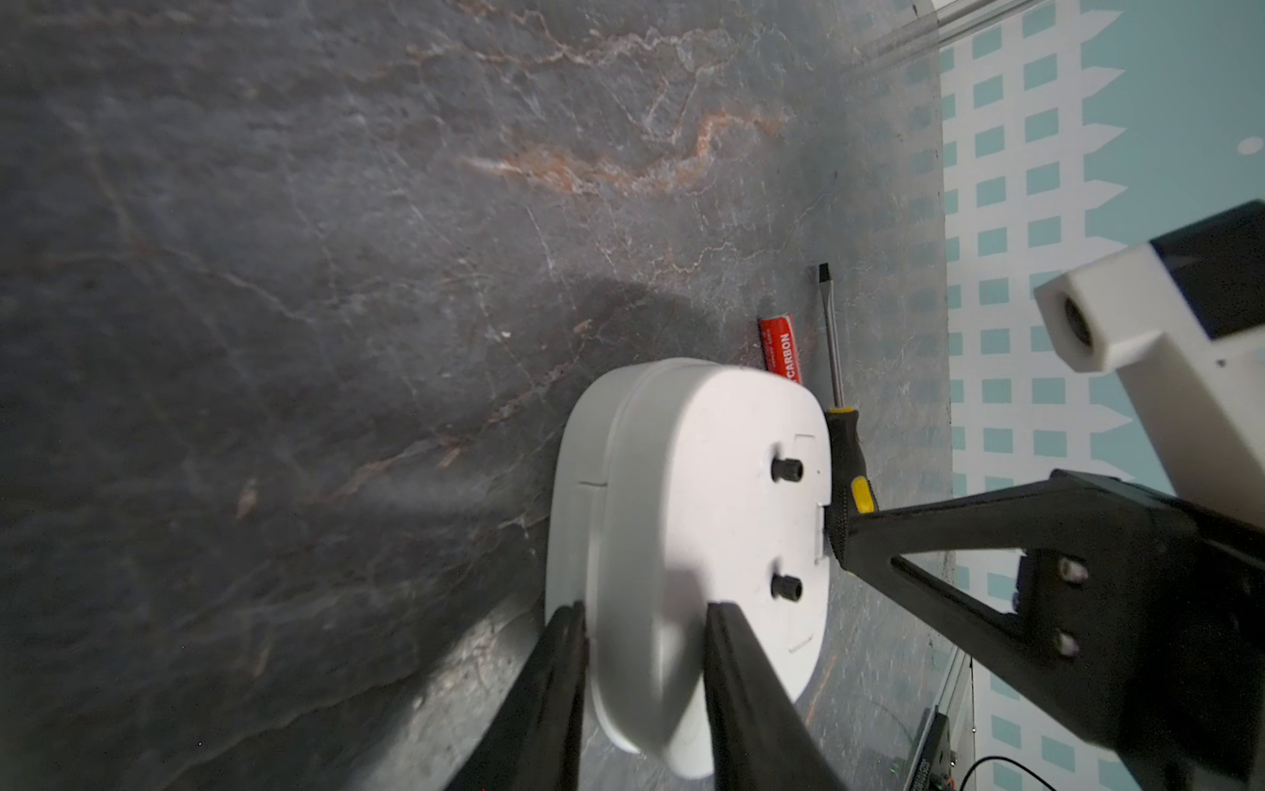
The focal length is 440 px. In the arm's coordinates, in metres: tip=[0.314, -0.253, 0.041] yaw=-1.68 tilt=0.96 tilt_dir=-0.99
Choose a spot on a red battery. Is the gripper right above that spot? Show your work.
Red battery: at (775, 327)
Spot straight below the gripper: (638, 634)
Error right in the image ≈ 0.103 m
Error up in the image ≈ 0.079 m
Image right, in the arm's axes = (cos(yaw), sin(yaw)) = (cos(-1.68), sin(-1.68)) = (-0.109, -0.994)
Image up, in the arm's axes = (-sin(yaw), cos(yaw)) = (0.994, -0.109)
Move = error right × image right + error up × image up = 0.103 × (-0.109, -0.994) + 0.079 × (0.994, -0.109) = (0.067, -0.111) m
New position = tip + move = (0.314, -0.253) + (0.067, -0.111) = (0.381, -0.364) m
Distance to move = √(0.067² + (-0.111)²) = 0.130 m
Lined up (within 0.02 m)? 0.130 ≥ 0.02, so no
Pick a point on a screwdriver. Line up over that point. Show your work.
Screwdriver: at (850, 479)
Spot straight below the gripper: (638, 634)
Error right in the image ≈ 0.174 m
Error up in the image ≈ 0.014 m
Image right, in the arm's axes = (cos(yaw), sin(yaw)) = (cos(-1.68), sin(-1.68)) = (-0.109, -0.994)
Image up, in the arm's axes = (-sin(yaw), cos(yaw)) = (0.994, -0.109)
Move = error right × image right + error up × image up = 0.174 × (-0.109, -0.994) + 0.014 × (0.994, -0.109) = (-0.005, -0.174) m
New position = tip + move = (0.314, -0.253) + (-0.005, -0.174) = (0.309, -0.427) m
Distance to move = √((-0.005)² + (-0.174)²) = 0.174 m
Lined up before the move (within 0.02 m)? 0.174 ≥ 0.02, so no
